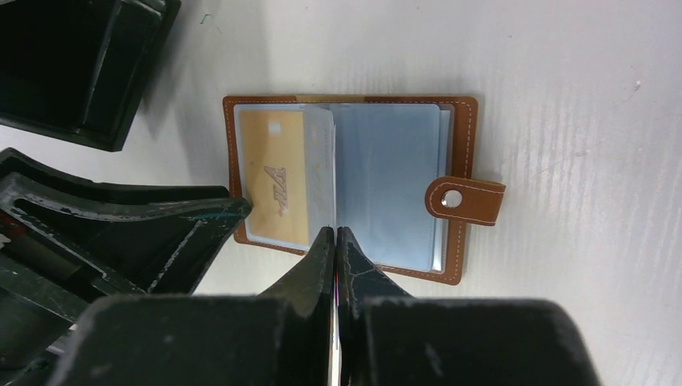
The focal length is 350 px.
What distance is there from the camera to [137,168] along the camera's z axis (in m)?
0.28

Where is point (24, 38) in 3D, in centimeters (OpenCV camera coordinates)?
(-17.9, -8.9, 19.7)

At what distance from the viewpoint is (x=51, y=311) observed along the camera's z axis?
0.504 ft

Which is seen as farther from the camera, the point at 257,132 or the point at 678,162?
the point at 257,132

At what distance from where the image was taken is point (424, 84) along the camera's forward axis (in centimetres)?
17.9

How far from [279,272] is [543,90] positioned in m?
0.20

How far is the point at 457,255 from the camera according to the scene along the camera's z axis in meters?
0.20

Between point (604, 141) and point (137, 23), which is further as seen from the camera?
point (137, 23)

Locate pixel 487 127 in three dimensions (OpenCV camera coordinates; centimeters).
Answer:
(7.4, -3.3, 17.3)

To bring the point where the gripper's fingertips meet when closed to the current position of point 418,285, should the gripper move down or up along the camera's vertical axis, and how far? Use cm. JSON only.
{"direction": "down", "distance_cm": 3.9}

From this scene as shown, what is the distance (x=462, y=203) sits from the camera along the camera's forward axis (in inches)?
6.59

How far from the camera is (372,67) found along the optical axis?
7.37 inches

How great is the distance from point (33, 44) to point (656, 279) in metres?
0.35

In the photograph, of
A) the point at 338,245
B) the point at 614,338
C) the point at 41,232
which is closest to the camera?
the point at 338,245

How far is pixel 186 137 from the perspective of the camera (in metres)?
0.25

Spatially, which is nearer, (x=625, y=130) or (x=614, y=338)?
(x=625, y=130)

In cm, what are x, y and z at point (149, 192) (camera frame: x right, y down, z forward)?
(-11.6, -0.1, 21.3)

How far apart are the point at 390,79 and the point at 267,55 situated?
7.8 cm

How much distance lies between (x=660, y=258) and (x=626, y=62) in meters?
0.09

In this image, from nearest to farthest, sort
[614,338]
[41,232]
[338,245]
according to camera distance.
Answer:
[338,245] < [41,232] < [614,338]

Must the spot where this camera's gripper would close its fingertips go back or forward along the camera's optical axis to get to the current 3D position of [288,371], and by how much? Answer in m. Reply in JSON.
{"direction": "back", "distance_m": 0.109}

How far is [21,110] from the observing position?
0.694 ft

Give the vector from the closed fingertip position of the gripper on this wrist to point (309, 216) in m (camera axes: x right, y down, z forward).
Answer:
(-0.017, -0.003, 0.070)

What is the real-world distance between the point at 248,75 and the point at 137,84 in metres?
0.07

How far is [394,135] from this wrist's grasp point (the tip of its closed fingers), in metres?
0.07

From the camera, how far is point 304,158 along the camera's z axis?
209 mm

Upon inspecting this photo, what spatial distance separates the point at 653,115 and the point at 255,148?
0.20 metres
